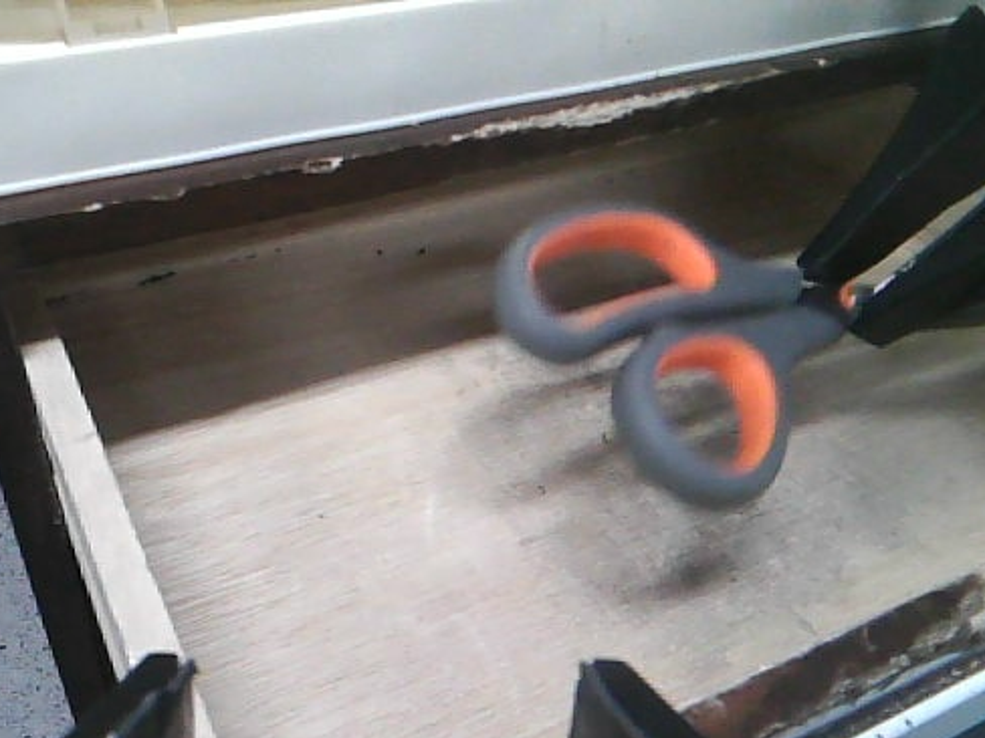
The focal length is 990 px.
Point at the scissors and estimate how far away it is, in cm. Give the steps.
Location: (735, 317)
Opposite edges: (499, 265), (786, 403)
Size in pixels = sqrt((786 - 499)^2 + (403 - 265)^2) = 318 px
True size: about 7.8 cm
Distance = focal length * true size / size in pixels = 990 * 7.8 / 318 = 24.3 cm
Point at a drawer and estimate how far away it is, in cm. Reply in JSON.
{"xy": [332, 495], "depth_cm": 26.6}
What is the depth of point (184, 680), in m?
0.10
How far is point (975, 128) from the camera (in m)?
0.23
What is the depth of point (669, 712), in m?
0.10
